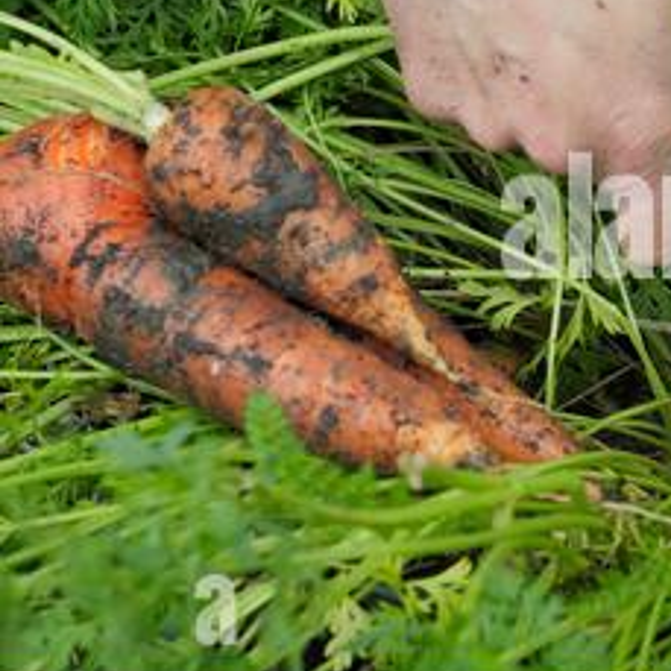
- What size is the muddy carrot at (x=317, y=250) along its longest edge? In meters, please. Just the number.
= 0.180
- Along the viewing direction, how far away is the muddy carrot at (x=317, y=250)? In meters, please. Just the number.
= 0.843
